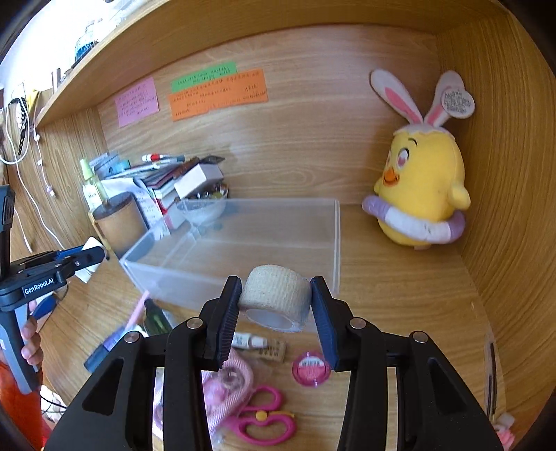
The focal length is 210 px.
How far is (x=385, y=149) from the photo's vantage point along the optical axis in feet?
1.066

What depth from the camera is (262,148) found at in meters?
0.379

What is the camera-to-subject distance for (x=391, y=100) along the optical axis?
0.827ft

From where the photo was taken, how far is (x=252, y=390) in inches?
5.69

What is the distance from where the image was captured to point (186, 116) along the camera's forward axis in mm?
365

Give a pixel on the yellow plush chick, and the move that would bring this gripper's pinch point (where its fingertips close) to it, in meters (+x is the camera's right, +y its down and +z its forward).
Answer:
(422,194), offset (0.174, -0.079, 0.079)

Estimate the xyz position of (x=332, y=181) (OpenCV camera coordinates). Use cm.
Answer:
(10.9, -9.2, 38.6)

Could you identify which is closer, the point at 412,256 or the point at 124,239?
the point at 412,256

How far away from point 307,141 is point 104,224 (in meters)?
0.390

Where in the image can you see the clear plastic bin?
(243, 250)

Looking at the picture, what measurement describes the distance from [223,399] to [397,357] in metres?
0.144

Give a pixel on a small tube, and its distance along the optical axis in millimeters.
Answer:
[248,341], 177 millimeters

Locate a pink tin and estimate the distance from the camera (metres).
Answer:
(310, 369), 0.160 metres

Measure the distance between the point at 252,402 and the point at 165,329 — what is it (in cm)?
11.2

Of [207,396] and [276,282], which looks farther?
[207,396]

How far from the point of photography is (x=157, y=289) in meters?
0.236

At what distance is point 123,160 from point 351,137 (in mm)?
551

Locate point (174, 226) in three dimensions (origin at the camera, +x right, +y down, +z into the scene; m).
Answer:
(-0.162, -0.006, 0.325)

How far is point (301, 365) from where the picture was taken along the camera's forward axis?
16.6 centimetres

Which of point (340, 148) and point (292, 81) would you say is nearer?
point (292, 81)

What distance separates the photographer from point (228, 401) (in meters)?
0.130
